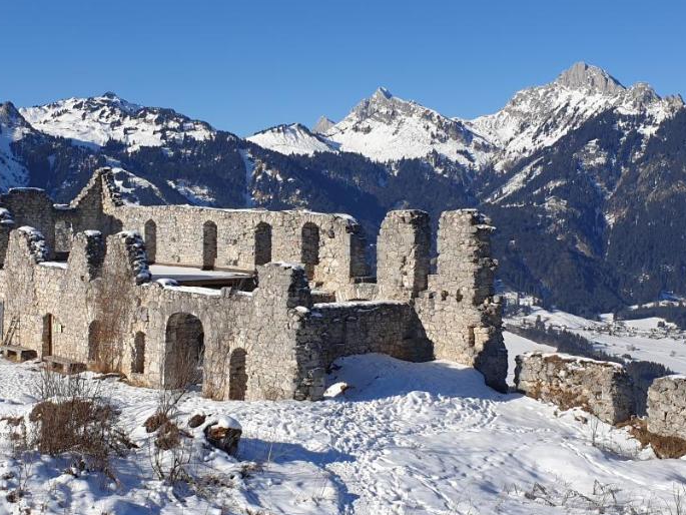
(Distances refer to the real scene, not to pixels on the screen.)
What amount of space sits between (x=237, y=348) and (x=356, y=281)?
22.8 ft

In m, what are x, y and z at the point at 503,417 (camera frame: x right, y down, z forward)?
(3.85, 3.85, 18.95)

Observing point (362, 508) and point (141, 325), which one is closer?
point (362, 508)

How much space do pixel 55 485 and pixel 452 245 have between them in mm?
13907

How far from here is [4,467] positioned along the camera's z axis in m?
11.6

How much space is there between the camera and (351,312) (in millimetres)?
21277

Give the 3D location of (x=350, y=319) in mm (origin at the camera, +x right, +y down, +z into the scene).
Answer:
(184, 1670, 21272)

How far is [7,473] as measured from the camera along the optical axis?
1137cm

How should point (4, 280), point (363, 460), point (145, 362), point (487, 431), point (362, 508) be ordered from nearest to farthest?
1. point (362, 508)
2. point (363, 460)
3. point (487, 431)
4. point (145, 362)
5. point (4, 280)

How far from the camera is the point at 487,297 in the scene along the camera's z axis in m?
22.5

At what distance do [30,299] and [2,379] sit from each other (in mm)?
5031

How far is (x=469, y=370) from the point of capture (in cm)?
2171

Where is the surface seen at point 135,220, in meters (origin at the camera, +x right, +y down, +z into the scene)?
(-9.23, -1.62, 34.97)

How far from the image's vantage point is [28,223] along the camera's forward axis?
36960 millimetres

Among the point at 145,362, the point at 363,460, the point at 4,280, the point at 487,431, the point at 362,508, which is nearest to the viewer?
the point at 362,508

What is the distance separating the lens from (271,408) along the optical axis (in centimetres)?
1761

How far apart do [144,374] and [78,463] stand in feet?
35.0

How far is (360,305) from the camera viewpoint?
2165 cm

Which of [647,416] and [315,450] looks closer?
[315,450]

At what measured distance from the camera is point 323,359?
19148 millimetres

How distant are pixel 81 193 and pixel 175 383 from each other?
21.8 m

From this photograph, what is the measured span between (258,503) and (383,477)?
286cm

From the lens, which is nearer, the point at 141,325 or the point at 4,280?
the point at 141,325
